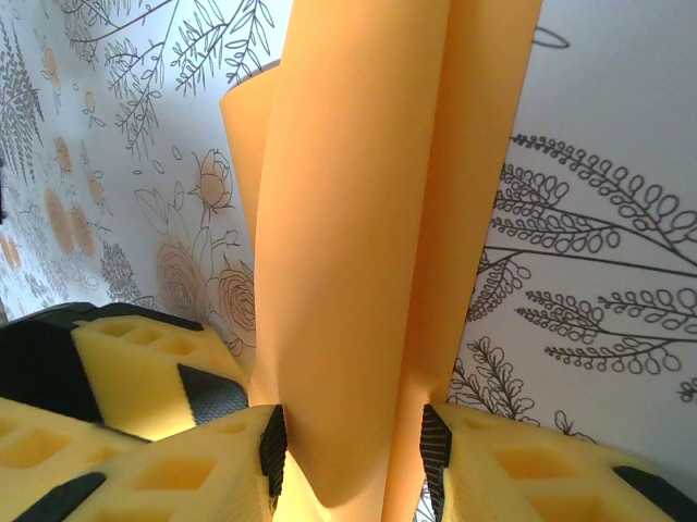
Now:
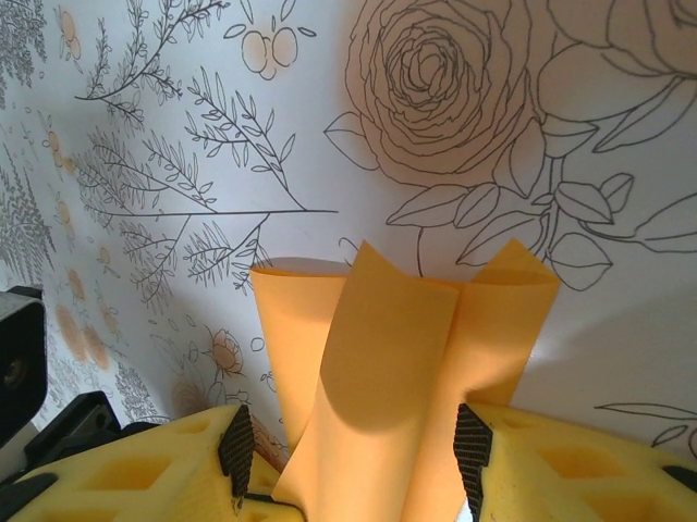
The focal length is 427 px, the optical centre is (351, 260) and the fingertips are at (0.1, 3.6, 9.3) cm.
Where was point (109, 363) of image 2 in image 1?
[95, 246]
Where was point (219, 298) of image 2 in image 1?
[209, 105]
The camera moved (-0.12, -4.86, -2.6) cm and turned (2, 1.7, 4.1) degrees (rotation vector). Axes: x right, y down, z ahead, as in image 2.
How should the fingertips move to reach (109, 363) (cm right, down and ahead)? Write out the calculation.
In image 1: (95, 246)
Lens distortion: small
With the camera's turn undone = (95, 246) rotated by (-2, -1.7, -4.1) degrees = (78, 280)
Disparity in y = 280 − 363 = -83 px
Pixels from centre = 280 − 260 = 20 px
Depth = (focal length × move down − pixels from centre × move ahead) ÷ disparity = (427 × (-4.86) − 20 × (-2.6)) ÷ (-83) = (-2075.22 − (-52)) ÷ (-83) = -2023.22 ÷ (-83) = 24.4 cm
Right of the camera ≈ -14.0 cm
Down from the camera ≈ 6.0 cm
From the fingertips = (right, down, depth) − fingertips = (-14.0, 6.0, 24.4) − (0.1, 3.6, 9.3) = (-14.1, 2.4, 15.1) cm
Between the fingers? no
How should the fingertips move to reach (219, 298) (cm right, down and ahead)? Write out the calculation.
In image 1: (209, 105)
Lens distortion: small
With the camera's turn undone = (209, 105) rotated by (-2, -1.7, -4.1) degrees = (186, 131)
Disparity in y = 131 − 298 = -167 px
Pixels from centre = 131 − 260 = -129 px
Depth = (focal length × move down − pixels from centre × move ahead) ÷ disparity = (427 × (-4.86) − (-129) × (-2.6)) ÷ (-167) = (-2075.22 − 335.4) ÷ (-167) = -2410.62 ÷ (-167) = 14.4 cm
Right of the camera = (x − centre x) × depth ÷ focal length = (219 − 351) × 14.4 ÷ 427 = -4.5 cm
Down from the camera = (y − centre y) × depth ÷ focal length = (298 − 260) × 14.4 ÷ 427 = 1.3 cm
From the fingertips = (right, down, depth) − fingertips = (-4.5, 1.3, 14.4) − (0.1, 3.6, 9.3) = (-4.6, -2.3, 5.1) cm
Between the fingers? no
